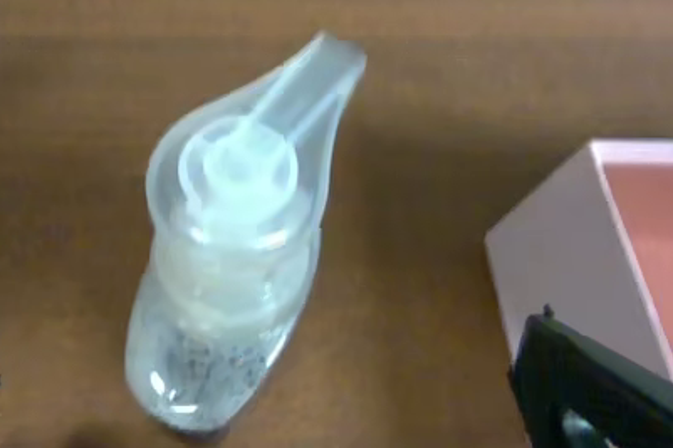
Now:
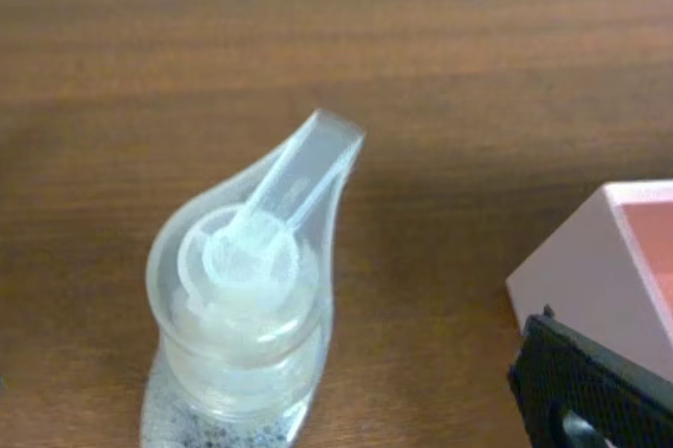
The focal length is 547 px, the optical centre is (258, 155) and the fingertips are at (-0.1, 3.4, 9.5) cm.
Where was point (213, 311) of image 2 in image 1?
[212, 214]
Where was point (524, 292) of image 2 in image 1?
[500, 250]
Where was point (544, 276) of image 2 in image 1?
[522, 235]
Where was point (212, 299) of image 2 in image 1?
[211, 203]
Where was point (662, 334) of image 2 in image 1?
[639, 303]
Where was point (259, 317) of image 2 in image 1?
[256, 223]
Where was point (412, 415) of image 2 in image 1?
[383, 357]
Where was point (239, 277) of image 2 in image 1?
[239, 183]
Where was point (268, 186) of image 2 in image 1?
[270, 101]
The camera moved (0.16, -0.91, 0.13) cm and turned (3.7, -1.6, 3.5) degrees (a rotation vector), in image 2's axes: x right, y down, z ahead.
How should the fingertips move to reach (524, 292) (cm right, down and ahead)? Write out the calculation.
Match in image 1: (500, 250)
Lens distortion: small
With the camera's turn undone = (500, 250) rotated by (-3.7, 1.6, -3.5) degrees = (528, 272)
Disparity in y = 272 - 292 = -20 px
Pixels from centre = 272 - 155 = 117 px
Depth = (focal length * move down - pixels from centre * move ahead) / disparity = (547 * (-0.91) - 117 * 0.13) / (-20) = (-497.77 - 15.21) / (-20) = -512.98 / (-20) = 25.6 cm
Right of the camera ~ 12.6 cm
Down from the camera ~ 6.5 cm
From the fingertips = (right, down, depth) - fingertips = (12.6, 6.5, 25.6) - (-0.1, 3.4, 9.5) = (12.7, 3.1, 16.1) cm
Would closing now pinch that exact spot? no
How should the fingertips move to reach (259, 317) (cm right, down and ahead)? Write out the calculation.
Match in image 1: (256, 223)
Lens distortion: small
With the camera's turn undone = (256, 223) rotated by (-3.7, 1.6, -3.5) degrees = (277, 259)
Disparity in y = 259 - 317 = -58 px
Pixels from centre = 259 - 155 = 104 px
Depth = (focal length * move down - pixels from centre * move ahead) / disparity = (547 * (-0.91) - 104 * 0.13) / (-58) = (-497.77 - 13.52) / (-58) = -511.29 / (-58) = 8.8 cm
Right of the camera = (x - centre x) * depth / focal length = (259 - 258) * 8.8 / 547 = 0.0 cm
Down from the camera = (y - centre y) * depth / focal length = (317 - 155) * 8.8 / 547 = 2.6 cm
From the fingertips = (right, down, depth) - fingertips = (0.0, 2.6, 8.8) - (-0.1, 3.4, 9.5) = (0.1, -0.8, -0.7) cm
Would closing now pinch that exact spot? yes
